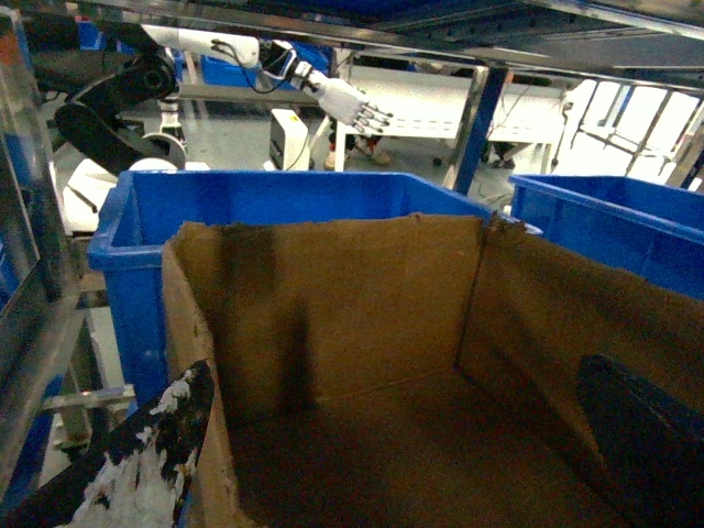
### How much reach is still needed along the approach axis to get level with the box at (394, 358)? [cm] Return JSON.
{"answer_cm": 28.9}

